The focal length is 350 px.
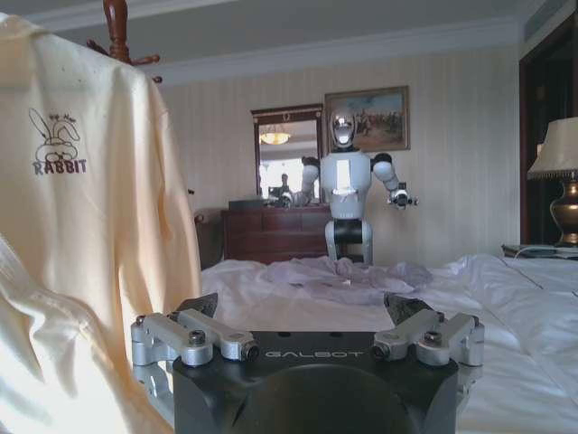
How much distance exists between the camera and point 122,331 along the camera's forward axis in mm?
398

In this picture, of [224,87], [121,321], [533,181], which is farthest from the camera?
[224,87]

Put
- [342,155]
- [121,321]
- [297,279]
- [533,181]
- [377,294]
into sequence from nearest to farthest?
[121,321] → [377,294] → [297,279] → [342,155] → [533,181]

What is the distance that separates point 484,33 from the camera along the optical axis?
3196mm

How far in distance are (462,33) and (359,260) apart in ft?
8.127

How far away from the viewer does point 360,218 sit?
2.064 metres

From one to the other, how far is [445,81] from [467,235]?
1.459 meters

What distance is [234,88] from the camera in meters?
3.739

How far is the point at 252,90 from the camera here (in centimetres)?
370.1

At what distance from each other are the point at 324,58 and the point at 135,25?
1.761 meters

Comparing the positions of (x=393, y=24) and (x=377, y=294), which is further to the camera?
(x=393, y=24)

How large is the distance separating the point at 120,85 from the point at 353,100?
3.313 m

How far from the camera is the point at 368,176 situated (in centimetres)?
197.6

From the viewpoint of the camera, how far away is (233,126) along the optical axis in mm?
3757

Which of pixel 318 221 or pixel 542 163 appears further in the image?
pixel 318 221

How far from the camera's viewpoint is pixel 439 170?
10.999 ft

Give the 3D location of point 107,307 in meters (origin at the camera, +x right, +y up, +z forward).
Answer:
(-0.194, -0.097, 0.387)

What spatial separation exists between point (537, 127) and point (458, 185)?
31.01 inches

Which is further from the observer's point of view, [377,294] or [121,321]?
[377,294]

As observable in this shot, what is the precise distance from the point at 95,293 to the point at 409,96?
11.573ft

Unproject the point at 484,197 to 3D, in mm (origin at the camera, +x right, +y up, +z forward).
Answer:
(1860, 205, 3270)

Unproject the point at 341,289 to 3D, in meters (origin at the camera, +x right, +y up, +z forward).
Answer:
(0.179, -0.220, 1.107)

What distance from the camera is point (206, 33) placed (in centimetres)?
321.0
